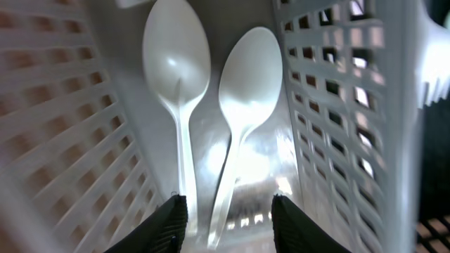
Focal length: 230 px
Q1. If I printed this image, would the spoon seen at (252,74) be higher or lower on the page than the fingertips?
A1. higher

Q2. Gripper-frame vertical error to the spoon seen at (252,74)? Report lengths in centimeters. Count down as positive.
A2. -3.9

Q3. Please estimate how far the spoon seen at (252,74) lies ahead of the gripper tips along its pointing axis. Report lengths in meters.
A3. 0.073

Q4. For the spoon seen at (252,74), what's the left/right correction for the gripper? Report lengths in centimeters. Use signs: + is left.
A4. -1.7

